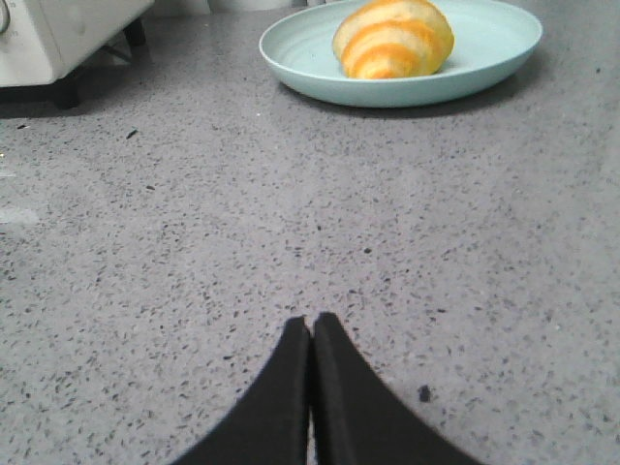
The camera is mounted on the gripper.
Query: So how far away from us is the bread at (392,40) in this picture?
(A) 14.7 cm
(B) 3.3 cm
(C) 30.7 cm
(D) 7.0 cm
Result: (C) 30.7 cm
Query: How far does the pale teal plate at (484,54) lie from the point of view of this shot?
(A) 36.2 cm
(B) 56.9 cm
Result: (A) 36.2 cm
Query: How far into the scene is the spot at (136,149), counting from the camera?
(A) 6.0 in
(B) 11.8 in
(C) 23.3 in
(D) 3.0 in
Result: (B) 11.8 in
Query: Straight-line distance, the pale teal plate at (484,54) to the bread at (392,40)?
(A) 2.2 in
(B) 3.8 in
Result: (B) 3.8 in
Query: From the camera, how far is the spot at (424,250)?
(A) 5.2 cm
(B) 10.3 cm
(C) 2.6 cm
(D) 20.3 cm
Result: (D) 20.3 cm
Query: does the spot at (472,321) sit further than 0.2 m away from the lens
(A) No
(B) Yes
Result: (A) No
